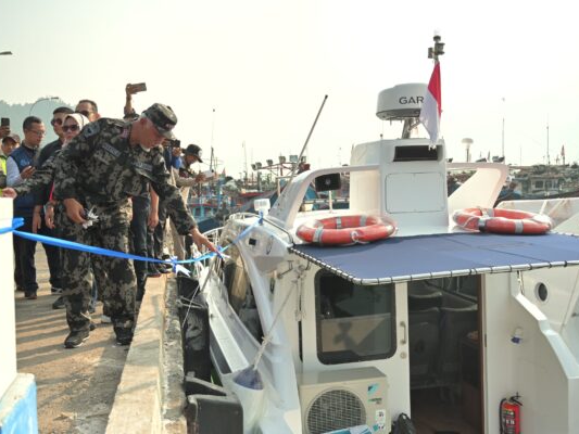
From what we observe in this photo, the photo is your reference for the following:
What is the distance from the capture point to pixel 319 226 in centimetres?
352

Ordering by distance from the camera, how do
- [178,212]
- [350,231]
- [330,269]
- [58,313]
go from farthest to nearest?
[58,313] → [178,212] → [350,231] → [330,269]

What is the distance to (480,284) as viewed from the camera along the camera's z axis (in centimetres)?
413

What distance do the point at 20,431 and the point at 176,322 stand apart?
3.10 meters

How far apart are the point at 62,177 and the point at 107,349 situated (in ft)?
4.22

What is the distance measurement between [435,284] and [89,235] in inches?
118

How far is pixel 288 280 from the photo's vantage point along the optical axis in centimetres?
348

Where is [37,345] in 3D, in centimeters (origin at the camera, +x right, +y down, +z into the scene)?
(-184, 94, 367)

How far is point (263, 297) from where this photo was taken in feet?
12.2

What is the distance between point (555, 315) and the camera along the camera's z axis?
4.55 metres

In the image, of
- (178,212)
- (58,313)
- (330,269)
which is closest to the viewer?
(330,269)

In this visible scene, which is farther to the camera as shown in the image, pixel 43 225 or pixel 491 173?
pixel 43 225

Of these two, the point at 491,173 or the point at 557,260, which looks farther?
the point at 491,173

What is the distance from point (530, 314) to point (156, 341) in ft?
9.25

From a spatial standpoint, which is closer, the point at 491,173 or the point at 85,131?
the point at 85,131

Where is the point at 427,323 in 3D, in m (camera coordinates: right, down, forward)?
(1.18, 0.91, 4.36)

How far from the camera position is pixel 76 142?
144 inches

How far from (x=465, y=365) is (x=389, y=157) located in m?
1.92

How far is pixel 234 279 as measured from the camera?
201 inches

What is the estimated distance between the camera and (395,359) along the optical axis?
3698mm

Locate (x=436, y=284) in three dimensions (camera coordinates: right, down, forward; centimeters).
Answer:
(133, 62, 464)

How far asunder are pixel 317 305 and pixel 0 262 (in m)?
2.36

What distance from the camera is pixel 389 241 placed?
3464mm
